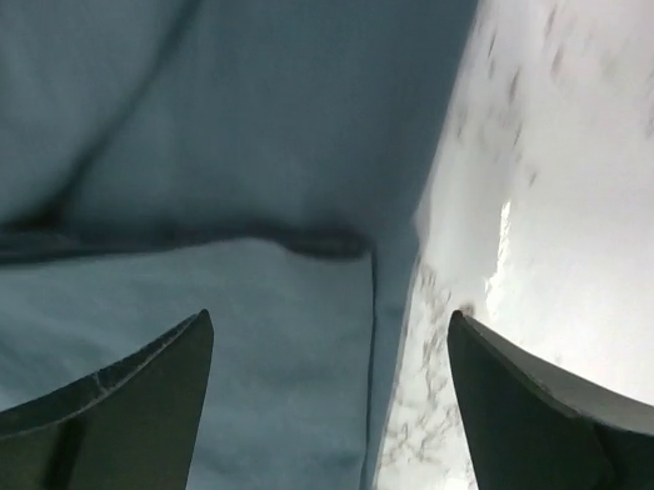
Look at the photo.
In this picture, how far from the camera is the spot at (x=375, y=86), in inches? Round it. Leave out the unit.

7

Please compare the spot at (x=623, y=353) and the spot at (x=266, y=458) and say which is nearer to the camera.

spot at (x=623, y=353)

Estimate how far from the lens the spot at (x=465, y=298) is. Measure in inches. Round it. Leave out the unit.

8

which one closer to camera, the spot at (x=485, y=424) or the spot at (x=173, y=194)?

spot at (x=485, y=424)

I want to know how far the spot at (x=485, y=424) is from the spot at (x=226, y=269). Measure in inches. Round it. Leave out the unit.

6

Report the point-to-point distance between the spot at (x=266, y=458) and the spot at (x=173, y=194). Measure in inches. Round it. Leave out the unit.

6

